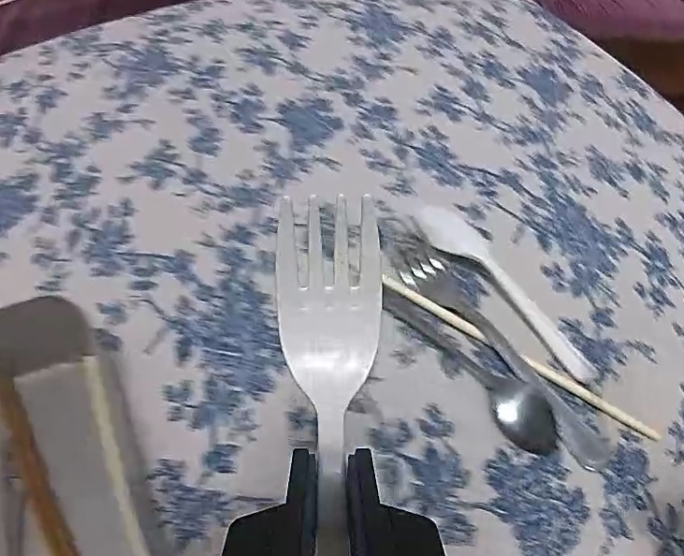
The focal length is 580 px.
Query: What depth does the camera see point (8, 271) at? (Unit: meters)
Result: 0.321 m
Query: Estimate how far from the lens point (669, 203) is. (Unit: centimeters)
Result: 39.5 cm
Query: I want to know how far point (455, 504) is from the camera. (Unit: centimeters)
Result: 24.4 cm
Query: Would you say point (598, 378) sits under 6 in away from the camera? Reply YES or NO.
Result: NO
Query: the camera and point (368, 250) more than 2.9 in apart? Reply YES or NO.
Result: YES
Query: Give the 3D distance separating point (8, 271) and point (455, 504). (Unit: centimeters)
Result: 29.5 cm
